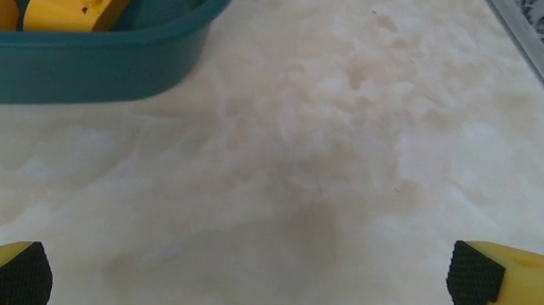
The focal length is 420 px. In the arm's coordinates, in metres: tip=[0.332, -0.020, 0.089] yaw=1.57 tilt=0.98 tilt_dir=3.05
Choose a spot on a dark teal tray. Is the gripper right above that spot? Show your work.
Dark teal tray: at (70, 65)
Going straight down, the gripper lands at: (223, 299)
Error right in the picture ≈ -0.058 m
Error up in the picture ≈ 0.068 m
Picture right, in the arm's axes = (cos(yaw), sin(yaw)) = (cos(1.57), sin(1.57)) = (0.001, 1.000)
Picture up, in the arm's axes = (-sin(yaw), cos(yaw)) = (-1.000, 0.001)
Move = error right × picture right + error up × picture up = -0.058 × (0.001, 1.000) + 0.068 × (-1.000, 0.001) = (-0.068, -0.058) m
Goal = tip + move = (0.332, -0.020) + (-0.068, -0.058) = (0.264, -0.078) m
Distance to move = √((-0.068)² + (-0.058)²) = 0.089 m
Lined up (within 0.02 m)? 0.089 ≥ 0.02, so no
